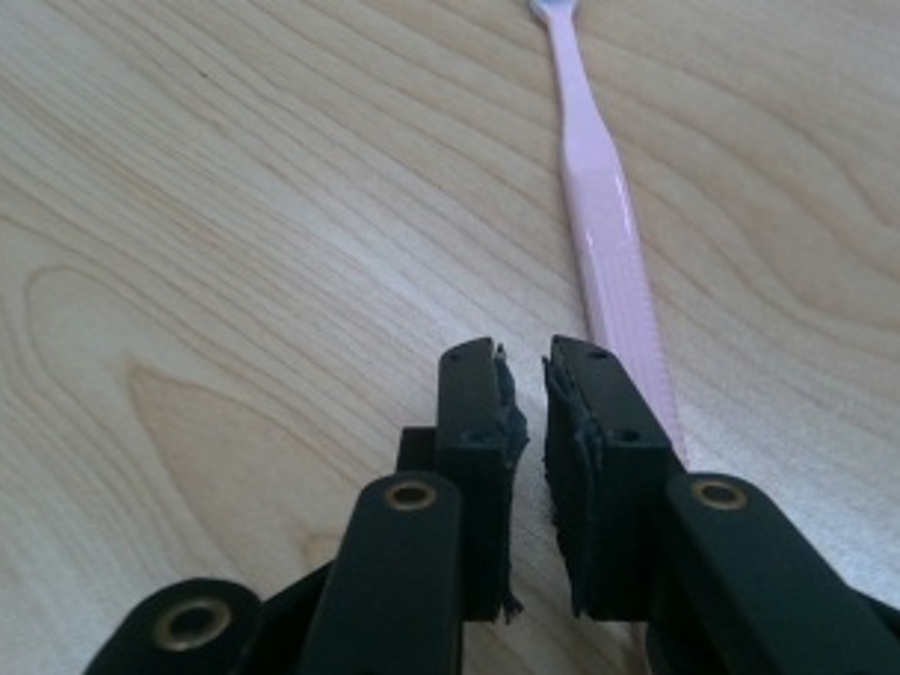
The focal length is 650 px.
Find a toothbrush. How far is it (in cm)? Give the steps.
Pixel: (614, 285)
Endpoints: (574, 233), (635, 220)
Apparent size = √((635 - 574)² + (233 - 220)²) = 62 px
Actual size ≈ 1.3 cm
Distance = focal length × actual size / apparent size = 650 × 1.3 / 62 = 13.6 cm
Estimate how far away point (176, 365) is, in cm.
13.9
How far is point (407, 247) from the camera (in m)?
0.143
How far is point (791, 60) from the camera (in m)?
0.148
